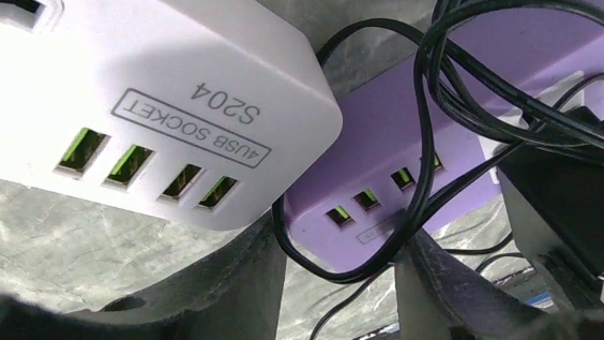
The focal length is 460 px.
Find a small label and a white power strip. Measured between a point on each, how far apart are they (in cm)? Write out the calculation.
Small label: at (138, 108), depth ≈ 8.8 cm
White power strip: at (116, 87), depth ≈ 8.3 cm
Difference in the image plane ≈ 0.4 cm
Depth difference = 8.8 − 8.3 = 0.5 cm
Straight-line distance = √(difference in the image plane² + depth difference²) = √(0.4² + 0.5²) = 0.6 cm
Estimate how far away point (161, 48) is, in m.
0.08
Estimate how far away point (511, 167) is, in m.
0.14
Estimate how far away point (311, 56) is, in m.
0.12
